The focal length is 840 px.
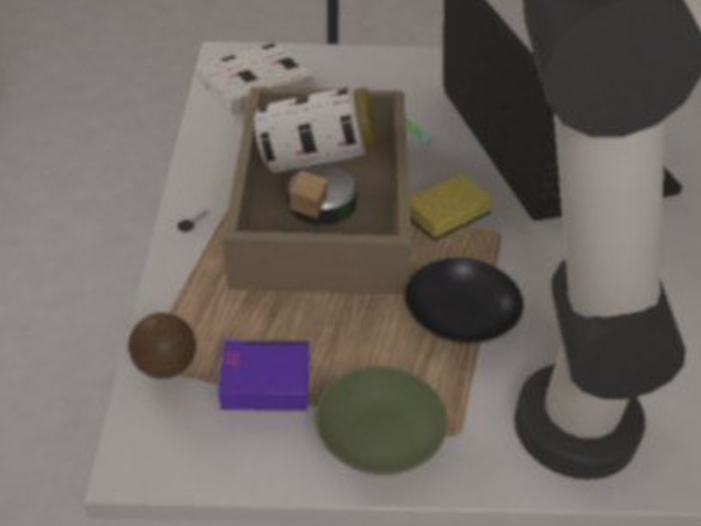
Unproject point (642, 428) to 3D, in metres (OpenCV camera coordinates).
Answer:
(0.271, 0.154, 0.770)

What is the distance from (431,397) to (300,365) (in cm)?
13.3

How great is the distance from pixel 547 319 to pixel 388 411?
22.2 centimetres

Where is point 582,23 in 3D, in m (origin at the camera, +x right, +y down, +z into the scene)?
(0.128, -0.131, 0.470)

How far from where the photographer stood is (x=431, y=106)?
122.3 cm

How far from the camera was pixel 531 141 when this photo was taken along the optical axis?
979 mm

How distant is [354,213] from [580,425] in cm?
40.8

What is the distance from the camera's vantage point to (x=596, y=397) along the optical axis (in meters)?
0.695

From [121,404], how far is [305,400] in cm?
18.3

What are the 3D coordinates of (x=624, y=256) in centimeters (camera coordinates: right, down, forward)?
(19.8, -0.4, 60.7)

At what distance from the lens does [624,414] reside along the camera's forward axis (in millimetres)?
780

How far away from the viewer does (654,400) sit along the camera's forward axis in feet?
2.747

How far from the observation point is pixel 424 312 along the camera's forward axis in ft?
2.984

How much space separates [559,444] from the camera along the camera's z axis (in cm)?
75.4

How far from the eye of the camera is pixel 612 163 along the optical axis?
0.553 meters

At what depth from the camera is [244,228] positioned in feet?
3.186
